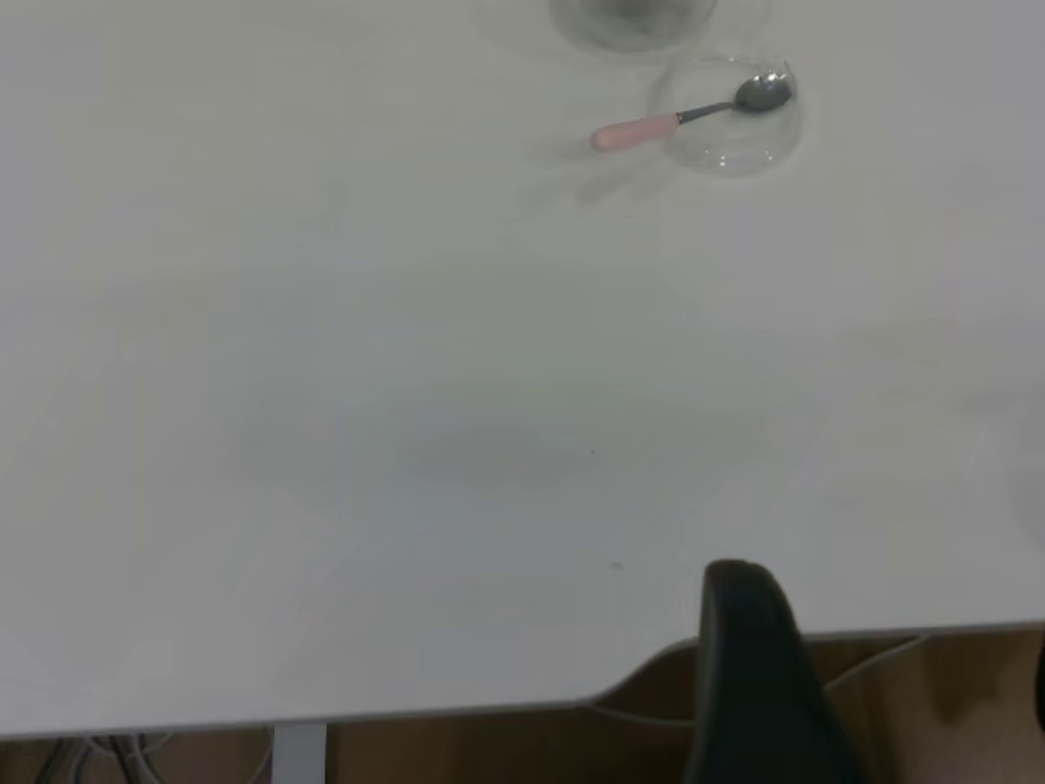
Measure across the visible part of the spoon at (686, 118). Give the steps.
Physical size ≈ 12.3 cm
Opposite edges: (595, 149), (788, 84)
Size in the image = √((788 - 595)² + (149 - 84)²) = 204 px
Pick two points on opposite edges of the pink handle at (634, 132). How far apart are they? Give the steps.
Physical size ≈ 5.2 cm
Opposite edges: (591, 142), (677, 124)
Size in the image = √((677 - 591)² + (142 - 124)²) = 88 px
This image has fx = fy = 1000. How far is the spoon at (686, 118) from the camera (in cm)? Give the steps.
Distance from the camera = focal length × physical size / size in the image = 1000 × 12.3 / 204 = 60.3 cm
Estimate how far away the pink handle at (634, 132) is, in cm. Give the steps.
Distance from the camera = focal length × physical size / size in the image = 1000 × 5.2 / 88 = 59.1 cm
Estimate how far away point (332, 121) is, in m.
0.583
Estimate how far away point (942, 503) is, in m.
0.489
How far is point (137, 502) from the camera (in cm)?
48.3
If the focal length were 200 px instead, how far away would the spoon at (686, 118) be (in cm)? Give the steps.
Distance from the camera = focal length × physical size / size in the image = 200 × 12.3 / 204 = 12.1 cm
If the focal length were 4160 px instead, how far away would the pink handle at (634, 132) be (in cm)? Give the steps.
Distance from the camera = focal length × physical size / size in the image = 4160 × 5.2 / 88 = 245.8 cm
